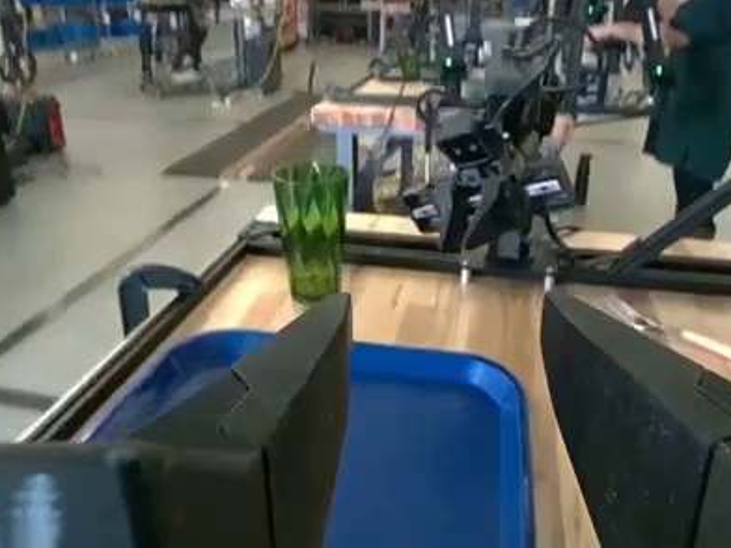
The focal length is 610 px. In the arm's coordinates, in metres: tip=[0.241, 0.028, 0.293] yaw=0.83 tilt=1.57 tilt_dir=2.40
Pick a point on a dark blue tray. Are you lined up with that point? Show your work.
Dark blue tray: pixel (435, 476)
Going straight down, the gripper lands: below the picture
Error right in the picture ~ 0.019 m
Error up in the picture ~ 0.286 m
Picture right, in the arm's axes = (cos(yaw), sin(yaw)) = (cos(0.83), sin(0.83)) = (0.675, 0.738)
Picture up, in the arm's axes = (-sin(yaw), cos(yaw)) = (-0.738, 0.675)
Move = error right * picture right + error up * picture up = 0.019 * (0.675, 0.738) + 0.286 * (-0.738, 0.675) = (-0.198, 0.207) m
New position = tip + move = (0.241, 0.028) + (-0.198, 0.207) = (0.043, 0.235) m
Distance to move = sqrt((-0.198)**2 + 0.207**2) = 0.286 m
Lined up (within 0.02 m)? 0.286 >= 0.02, so no
